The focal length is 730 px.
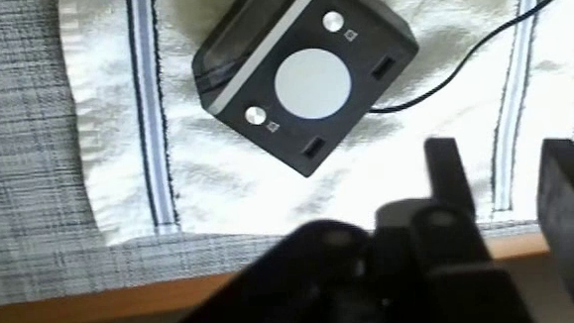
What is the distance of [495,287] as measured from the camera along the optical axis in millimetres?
98

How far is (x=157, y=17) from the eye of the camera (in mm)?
430

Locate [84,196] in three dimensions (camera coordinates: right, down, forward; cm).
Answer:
(-12.8, 2.1, 48.7)

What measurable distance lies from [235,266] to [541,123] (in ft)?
0.756

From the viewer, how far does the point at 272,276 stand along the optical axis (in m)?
0.112

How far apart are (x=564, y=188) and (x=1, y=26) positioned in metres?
0.373

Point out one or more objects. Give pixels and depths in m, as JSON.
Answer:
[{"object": "large pale round button", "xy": [313, 84], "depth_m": 0.386}, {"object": "small silver button", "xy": [334, 21], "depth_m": 0.368}]

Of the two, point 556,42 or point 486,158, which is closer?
point 556,42

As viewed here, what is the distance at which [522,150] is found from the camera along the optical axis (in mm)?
476

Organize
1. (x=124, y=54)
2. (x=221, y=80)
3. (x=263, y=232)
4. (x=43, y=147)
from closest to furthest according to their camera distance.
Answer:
(x=221, y=80) → (x=124, y=54) → (x=43, y=147) → (x=263, y=232)

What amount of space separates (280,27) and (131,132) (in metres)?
0.141

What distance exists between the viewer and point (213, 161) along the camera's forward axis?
1.556 ft

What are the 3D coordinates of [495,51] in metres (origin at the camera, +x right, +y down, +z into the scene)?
(0.130, -0.069, 0.439)

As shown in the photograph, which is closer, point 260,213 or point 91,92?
point 91,92

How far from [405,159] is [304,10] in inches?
5.99

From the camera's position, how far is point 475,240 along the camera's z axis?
0.391 feet

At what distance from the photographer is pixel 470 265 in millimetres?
105

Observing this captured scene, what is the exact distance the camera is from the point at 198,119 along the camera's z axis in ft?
1.505
